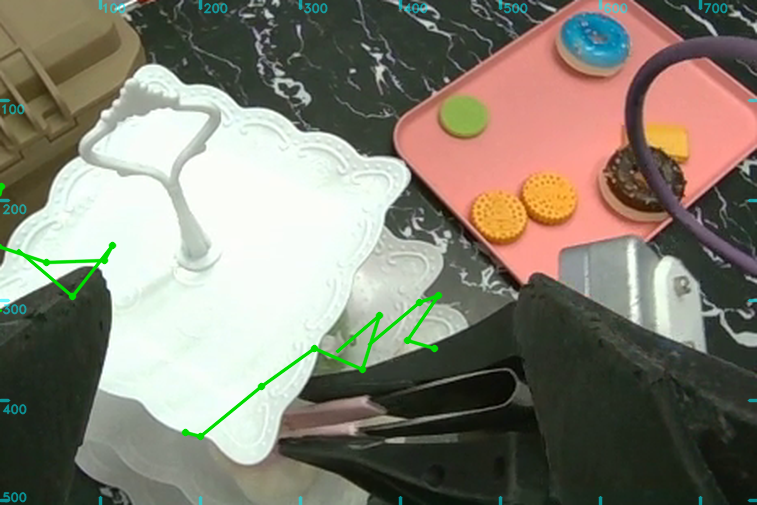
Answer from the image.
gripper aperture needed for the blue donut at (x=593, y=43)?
0.069 meters
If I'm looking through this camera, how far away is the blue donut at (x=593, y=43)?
0.661 meters
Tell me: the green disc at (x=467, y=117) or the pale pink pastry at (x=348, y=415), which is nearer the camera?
The pale pink pastry
